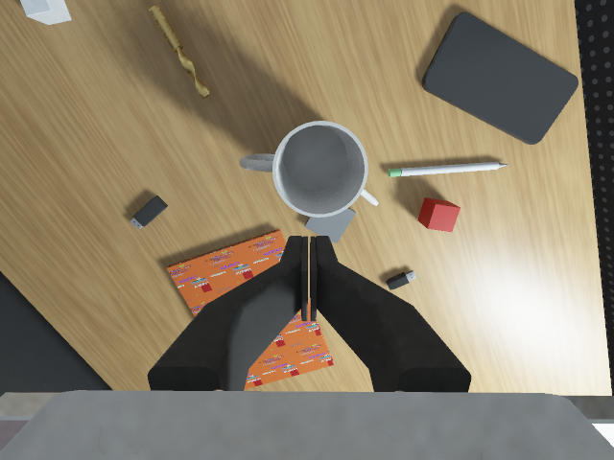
Distance (the USB stick at pixel (400, 280), the tile at pixel (331, 224)) (cm) = 12.6
the plug at pixel (369, 197) to the spot at (370, 283) dist (cm) = 26.8
the spot at (329, 6) depth (from camera) (cm) = 28.6
the mug at pixel (316, 169) observed depth (cm) = 33.8
the block at pixel (438, 215) observed depth (cm) = 33.2
camera-to-spot at (246, 129) distance (cm) = 32.5
the tile at pixel (331, 224) range from camera (cm) = 35.8
depth at the USB stick at pixel (400, 280) (cm) = 38.6
